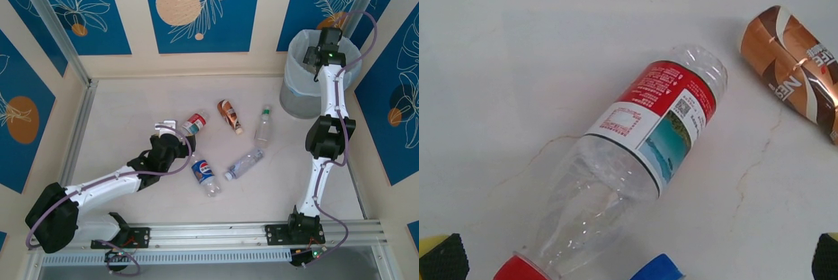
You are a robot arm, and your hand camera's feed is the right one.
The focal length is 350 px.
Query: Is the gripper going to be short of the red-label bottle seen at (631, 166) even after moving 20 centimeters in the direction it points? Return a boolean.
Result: false
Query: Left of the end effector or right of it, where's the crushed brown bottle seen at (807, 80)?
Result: Right, I think.
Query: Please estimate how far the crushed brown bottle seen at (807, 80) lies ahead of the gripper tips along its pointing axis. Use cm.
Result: I'd say 22.0 centimeters.
